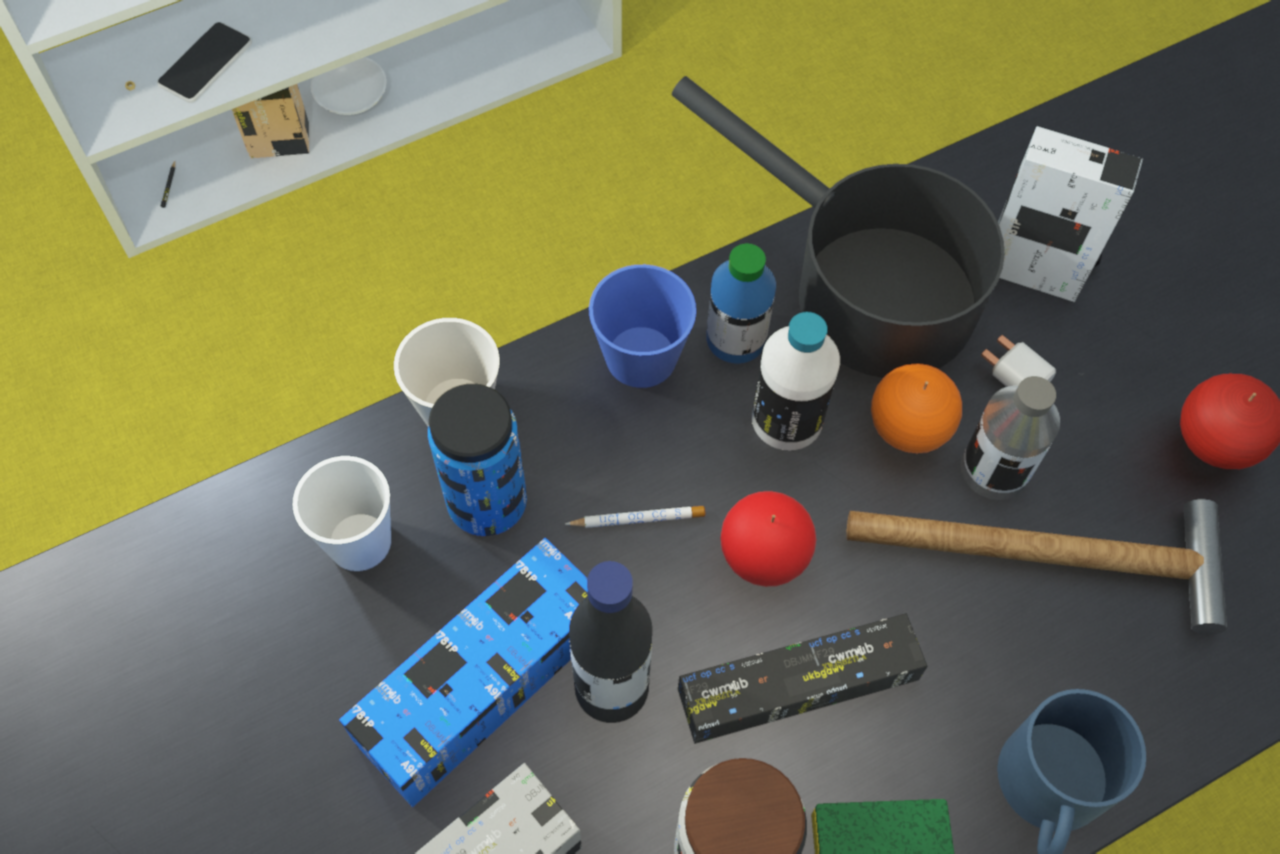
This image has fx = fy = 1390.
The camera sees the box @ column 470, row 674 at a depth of 104.8 cm.
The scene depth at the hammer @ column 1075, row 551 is 114.8 cm.
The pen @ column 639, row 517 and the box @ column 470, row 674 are 21.1 cm apart.
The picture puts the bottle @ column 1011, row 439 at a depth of 110.9 cm.
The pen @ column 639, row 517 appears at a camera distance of 117.4 cm.
